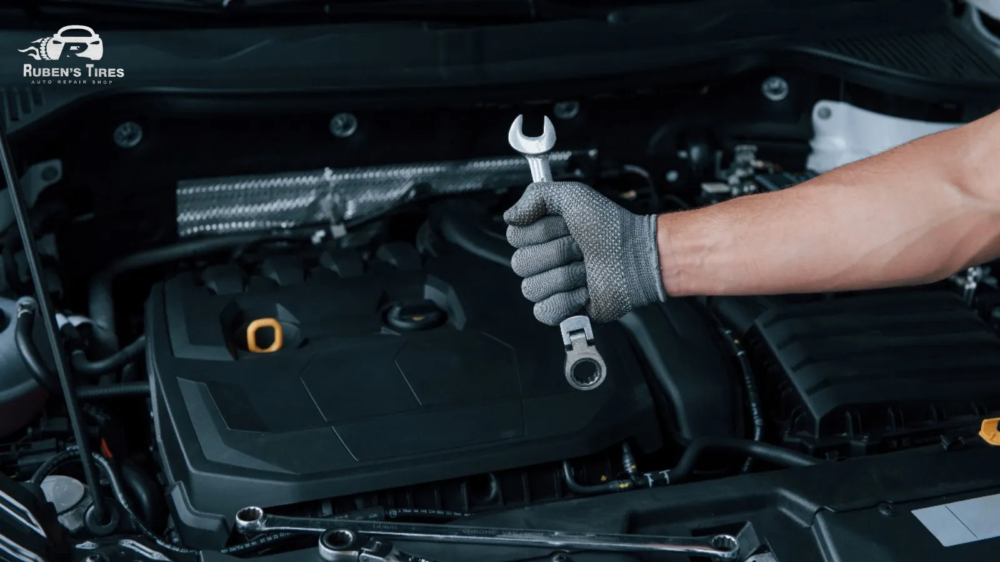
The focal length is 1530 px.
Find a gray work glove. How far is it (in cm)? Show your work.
Location: (583, 252)
Edges: (507, 210), (665, 298)
Apparent size = sqrt((665 - 507)**2 + (298 - 210)**2) = 181 px
Real size ~ 15.1 cm
Depth = focal length * real size / apparent size = 1530 * 15.1 / 181 = 127.6 cm
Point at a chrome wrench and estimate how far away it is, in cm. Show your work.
Location: (492, 535)
Edges: (236, 519), (736, 551)
Apparent size = sqrt((736 - 236)**2 + (551 - 519)**2) = 501 px
Real size ~ 38.7 cm
Depth = focal length * real size / apparent size = 1530 * 38.7 / 501 = 118.2 cm
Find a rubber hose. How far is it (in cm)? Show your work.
Location: (169, 255)
Edges: (89, 295), (313, 227)
Apparent size = sqrt((313 - 89)**2 + (295 - 227)**2) = 234 px
Real size ~ 24.2 cm
Depth = focal length * real size / apparent size = 1530 * 24.2 / 234 = 158.2 cm
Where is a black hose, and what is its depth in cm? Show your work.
Location: (131, 511)
Edges: (43, 463), (283, 539)
Apparent size = sqrt((283 - 43)**2 + (539 - 463)**2) = 252 px
Real size ~ 21.6 cm
Depth = focal length * real size / apparent size = 1530 * 21.6 / 252 = 131.1 cm
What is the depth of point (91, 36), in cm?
149.3
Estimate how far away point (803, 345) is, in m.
1.426
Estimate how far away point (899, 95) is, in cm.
168.3
